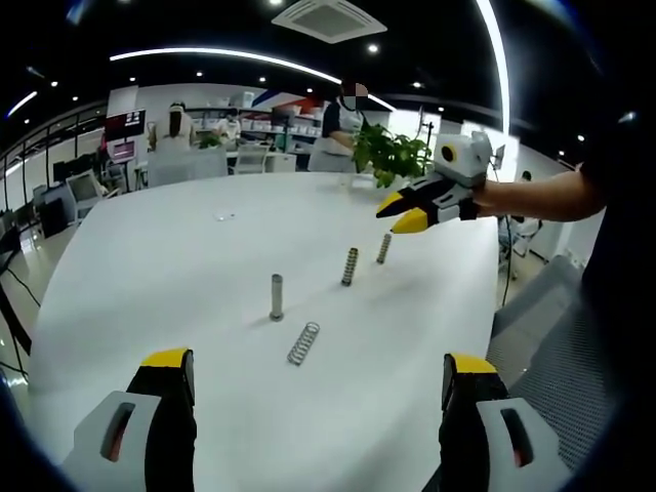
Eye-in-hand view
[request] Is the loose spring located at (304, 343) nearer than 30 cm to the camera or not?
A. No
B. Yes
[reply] B
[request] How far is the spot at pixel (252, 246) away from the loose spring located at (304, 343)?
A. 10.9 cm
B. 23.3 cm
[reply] B
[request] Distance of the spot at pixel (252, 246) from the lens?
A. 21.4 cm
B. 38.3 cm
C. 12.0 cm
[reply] B
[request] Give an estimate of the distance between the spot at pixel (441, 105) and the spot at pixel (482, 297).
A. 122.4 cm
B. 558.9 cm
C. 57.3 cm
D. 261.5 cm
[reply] B
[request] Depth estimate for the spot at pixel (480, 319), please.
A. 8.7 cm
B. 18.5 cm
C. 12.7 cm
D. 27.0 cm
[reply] D
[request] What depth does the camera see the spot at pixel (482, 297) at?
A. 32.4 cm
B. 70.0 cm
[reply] A
